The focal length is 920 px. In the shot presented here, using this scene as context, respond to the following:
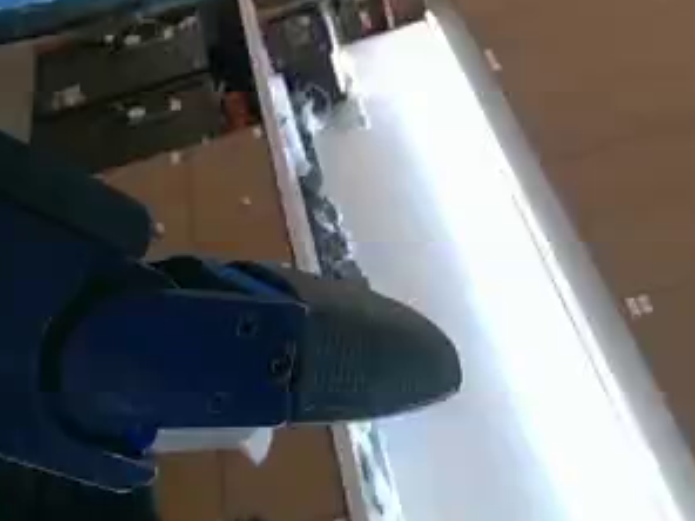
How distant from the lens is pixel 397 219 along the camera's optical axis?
298.9 centimetres

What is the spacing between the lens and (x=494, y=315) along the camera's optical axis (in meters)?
2.638

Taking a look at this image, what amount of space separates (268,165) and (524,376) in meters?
0.969

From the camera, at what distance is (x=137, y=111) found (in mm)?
3146

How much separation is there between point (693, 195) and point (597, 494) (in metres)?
0.762

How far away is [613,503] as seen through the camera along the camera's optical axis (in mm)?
2213

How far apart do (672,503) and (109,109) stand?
2194 millimetres

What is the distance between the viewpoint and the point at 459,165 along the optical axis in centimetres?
306.6

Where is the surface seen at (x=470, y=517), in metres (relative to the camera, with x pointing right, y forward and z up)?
(0.294, 2.289, -0.612)

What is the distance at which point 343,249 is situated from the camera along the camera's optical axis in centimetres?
291.0

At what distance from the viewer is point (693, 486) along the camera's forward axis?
1927 mm

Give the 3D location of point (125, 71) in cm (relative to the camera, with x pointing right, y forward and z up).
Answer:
(-82.0, 332.7, 69.9)

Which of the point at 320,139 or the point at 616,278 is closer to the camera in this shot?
the point at 616,278

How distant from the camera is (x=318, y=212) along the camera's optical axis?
9.802ft

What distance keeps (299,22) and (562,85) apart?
4.554 ft

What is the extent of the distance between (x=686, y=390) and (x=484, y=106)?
3.815 ft

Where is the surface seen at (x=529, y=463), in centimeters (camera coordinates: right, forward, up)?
(44.4, 233.3, -49.3)

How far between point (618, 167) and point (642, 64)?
397 millimetres

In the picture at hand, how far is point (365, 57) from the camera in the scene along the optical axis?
359.3 cm
